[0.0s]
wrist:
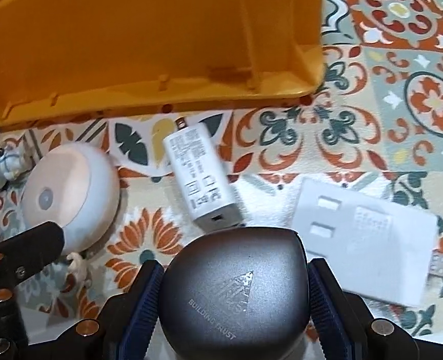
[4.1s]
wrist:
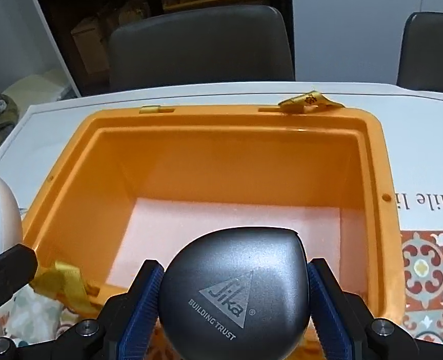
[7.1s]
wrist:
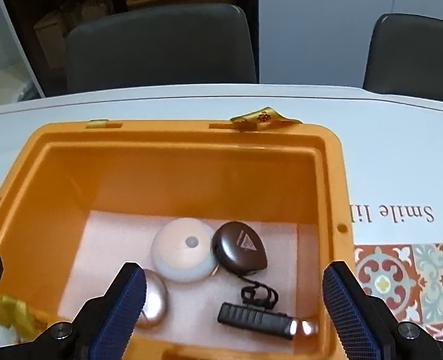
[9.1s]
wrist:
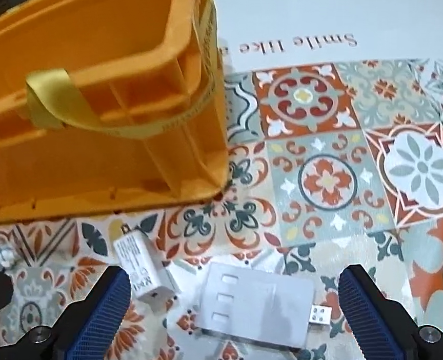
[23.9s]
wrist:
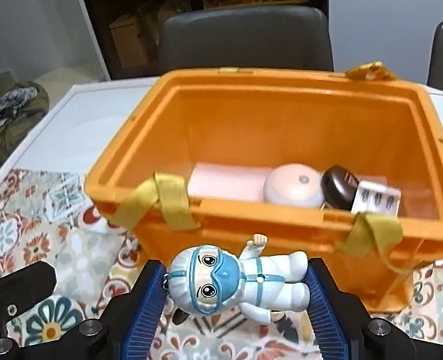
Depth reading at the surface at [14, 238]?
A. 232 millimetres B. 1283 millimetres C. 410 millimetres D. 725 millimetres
C.

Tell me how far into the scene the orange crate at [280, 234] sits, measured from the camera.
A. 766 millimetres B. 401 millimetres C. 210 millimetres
C.

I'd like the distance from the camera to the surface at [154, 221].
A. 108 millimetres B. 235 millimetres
B.

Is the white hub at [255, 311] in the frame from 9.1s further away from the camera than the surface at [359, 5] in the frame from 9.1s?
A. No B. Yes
A.

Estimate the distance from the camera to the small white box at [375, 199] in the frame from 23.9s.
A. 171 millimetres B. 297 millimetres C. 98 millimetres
B.

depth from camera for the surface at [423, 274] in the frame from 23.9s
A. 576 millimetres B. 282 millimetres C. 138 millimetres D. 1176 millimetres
B.

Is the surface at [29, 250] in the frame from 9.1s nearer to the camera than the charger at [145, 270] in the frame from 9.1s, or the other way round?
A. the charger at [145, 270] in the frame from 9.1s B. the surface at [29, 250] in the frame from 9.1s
A.

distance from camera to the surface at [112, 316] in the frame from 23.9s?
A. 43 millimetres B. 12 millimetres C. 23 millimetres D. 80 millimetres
D.

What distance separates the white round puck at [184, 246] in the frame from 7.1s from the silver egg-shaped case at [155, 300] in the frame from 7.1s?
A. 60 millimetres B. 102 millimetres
A.

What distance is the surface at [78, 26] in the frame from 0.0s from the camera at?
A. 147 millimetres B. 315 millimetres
A.

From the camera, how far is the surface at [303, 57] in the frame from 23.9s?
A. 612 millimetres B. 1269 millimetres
A.

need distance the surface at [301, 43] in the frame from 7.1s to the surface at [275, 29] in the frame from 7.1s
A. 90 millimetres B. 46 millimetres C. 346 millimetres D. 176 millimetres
A.

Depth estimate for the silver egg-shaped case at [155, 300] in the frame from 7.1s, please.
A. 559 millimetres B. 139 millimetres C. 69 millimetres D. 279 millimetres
D.

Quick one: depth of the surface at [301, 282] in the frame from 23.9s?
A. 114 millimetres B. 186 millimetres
A.

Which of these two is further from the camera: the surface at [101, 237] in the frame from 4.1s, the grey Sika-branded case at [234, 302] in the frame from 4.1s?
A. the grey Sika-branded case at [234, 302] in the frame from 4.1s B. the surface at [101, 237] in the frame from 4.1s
B.

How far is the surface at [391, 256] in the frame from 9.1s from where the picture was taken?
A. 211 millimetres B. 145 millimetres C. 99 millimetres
A.

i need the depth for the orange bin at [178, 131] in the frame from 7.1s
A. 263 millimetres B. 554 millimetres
A.

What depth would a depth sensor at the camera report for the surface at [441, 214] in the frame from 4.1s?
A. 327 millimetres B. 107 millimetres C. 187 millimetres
A.

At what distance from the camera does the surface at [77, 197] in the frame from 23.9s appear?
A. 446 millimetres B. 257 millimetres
A.

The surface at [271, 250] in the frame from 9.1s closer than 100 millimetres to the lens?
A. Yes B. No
B.

